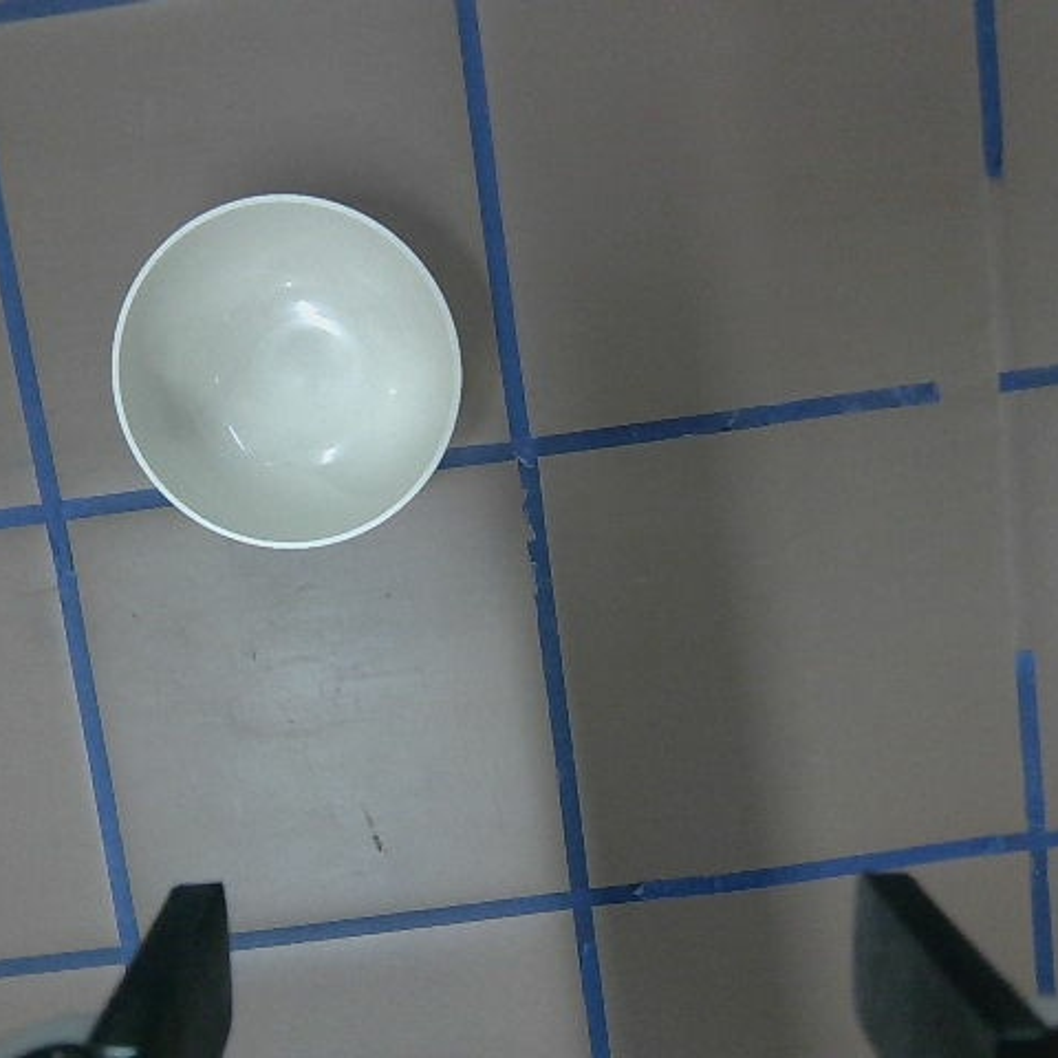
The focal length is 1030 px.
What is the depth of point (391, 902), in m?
0.55
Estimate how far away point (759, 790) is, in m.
0.54
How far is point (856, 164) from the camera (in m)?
0.49
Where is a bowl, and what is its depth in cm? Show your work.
Position in the image: (285, 347)
Edge pixels: (287, 195), (287, 547)
Size in the image = 547 - 195 = 352 px
Physical size ≈ 15.7 cm
Depth = focal length * physical size / size in the image = 1030 * 15.7 / 352 = 45.9 cm
